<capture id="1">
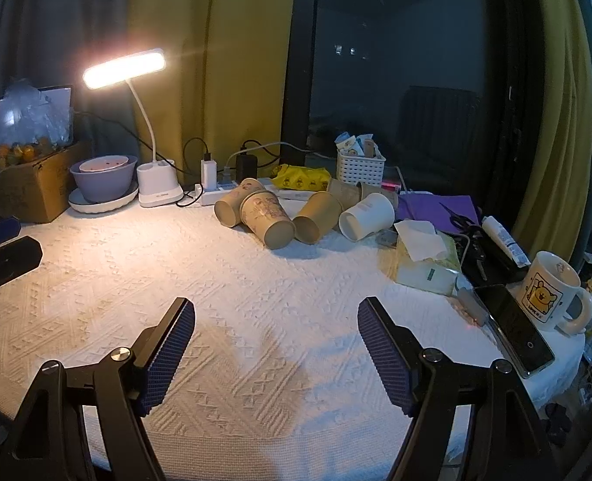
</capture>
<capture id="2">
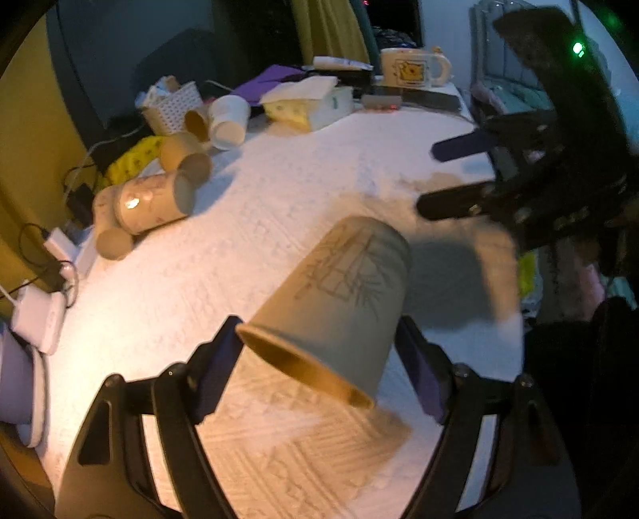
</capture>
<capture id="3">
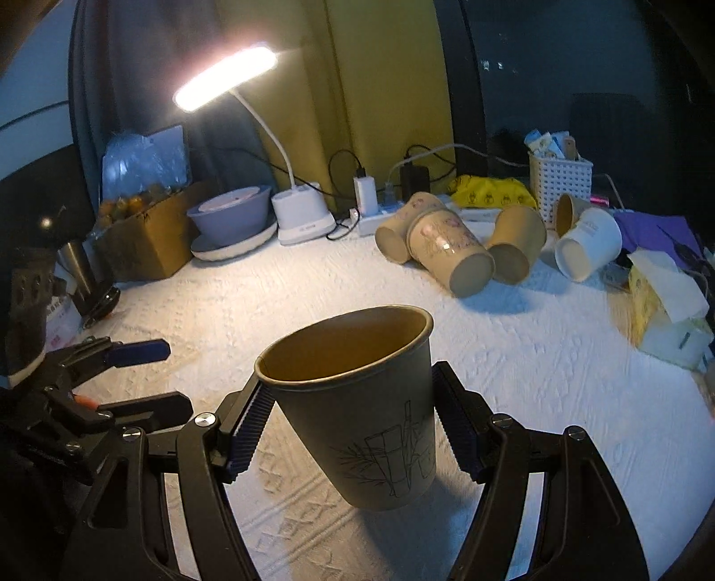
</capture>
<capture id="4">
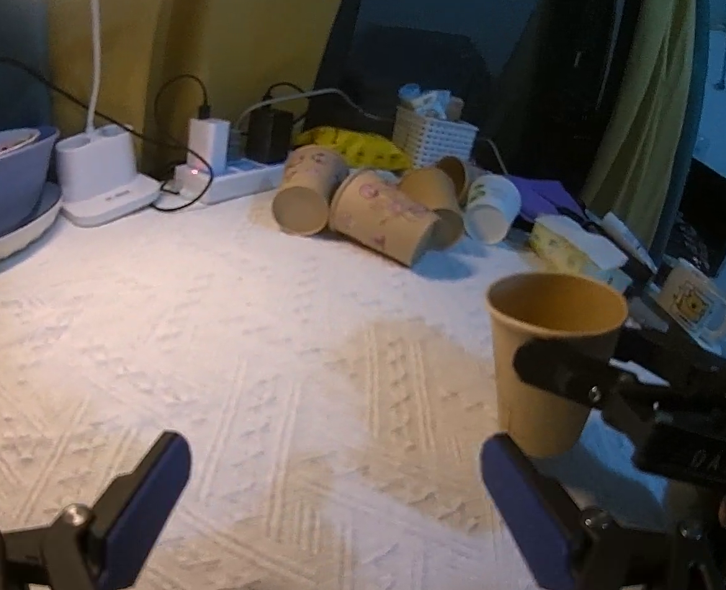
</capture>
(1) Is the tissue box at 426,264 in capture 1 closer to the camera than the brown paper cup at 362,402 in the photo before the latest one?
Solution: no
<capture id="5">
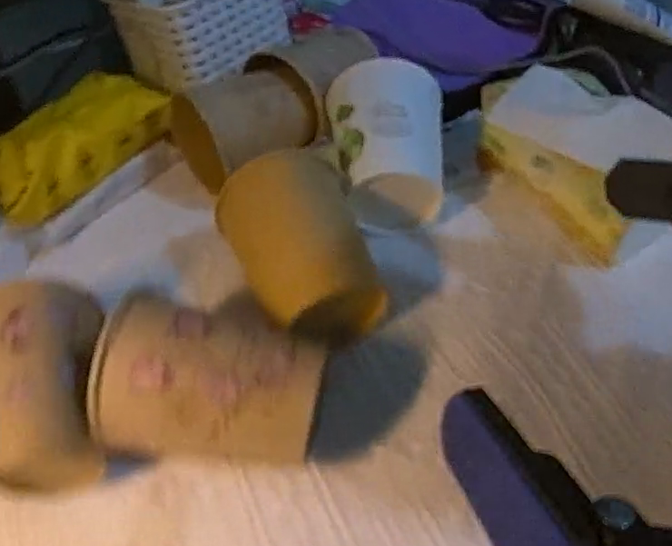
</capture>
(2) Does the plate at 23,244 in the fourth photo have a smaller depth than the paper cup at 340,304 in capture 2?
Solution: no
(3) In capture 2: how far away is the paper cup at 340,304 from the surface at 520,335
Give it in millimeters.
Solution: around 133 millimetres
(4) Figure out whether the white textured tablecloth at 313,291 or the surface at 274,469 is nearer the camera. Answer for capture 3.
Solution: the surface at 274,469
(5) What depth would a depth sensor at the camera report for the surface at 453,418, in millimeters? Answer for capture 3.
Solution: around 85 millimetres
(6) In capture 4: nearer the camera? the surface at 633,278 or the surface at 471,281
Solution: the surface at 471,281
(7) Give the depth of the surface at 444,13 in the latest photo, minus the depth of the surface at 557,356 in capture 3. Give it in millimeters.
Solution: 258 millimetres
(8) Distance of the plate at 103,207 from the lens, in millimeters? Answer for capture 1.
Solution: around 426 millimetres
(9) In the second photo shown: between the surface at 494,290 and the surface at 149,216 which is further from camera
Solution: the surface at 149,216
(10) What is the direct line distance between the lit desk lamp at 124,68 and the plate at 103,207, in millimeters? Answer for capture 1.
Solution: around 271 millimetres
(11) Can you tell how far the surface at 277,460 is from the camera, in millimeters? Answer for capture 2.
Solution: around 104 millimetres
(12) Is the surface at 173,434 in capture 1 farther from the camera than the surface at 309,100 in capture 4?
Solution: no
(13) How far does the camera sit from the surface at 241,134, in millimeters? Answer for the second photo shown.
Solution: around 322 millimetres
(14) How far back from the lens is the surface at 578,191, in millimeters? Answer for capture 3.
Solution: around 293 millimetres
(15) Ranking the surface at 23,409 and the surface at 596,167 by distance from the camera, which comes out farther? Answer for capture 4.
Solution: the surface at 596,167
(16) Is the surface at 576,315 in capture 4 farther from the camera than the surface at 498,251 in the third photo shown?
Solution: no
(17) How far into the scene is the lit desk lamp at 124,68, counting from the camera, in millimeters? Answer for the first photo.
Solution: around 315 millimetres
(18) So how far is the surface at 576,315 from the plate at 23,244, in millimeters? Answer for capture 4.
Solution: around 411 millimetres
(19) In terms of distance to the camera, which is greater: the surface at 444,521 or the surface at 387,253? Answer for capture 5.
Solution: the surface at 387,253
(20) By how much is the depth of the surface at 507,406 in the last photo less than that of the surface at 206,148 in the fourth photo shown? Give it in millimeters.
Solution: 125 millimetres
